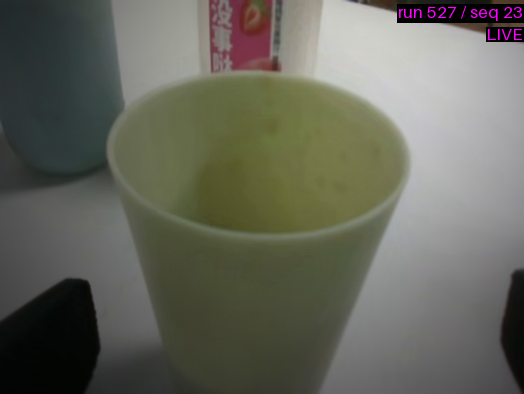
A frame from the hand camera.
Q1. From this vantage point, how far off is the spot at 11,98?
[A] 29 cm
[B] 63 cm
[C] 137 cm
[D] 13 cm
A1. A

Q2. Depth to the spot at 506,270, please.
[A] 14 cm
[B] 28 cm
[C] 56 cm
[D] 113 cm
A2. B

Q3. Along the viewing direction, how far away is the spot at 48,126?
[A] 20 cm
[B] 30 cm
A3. B

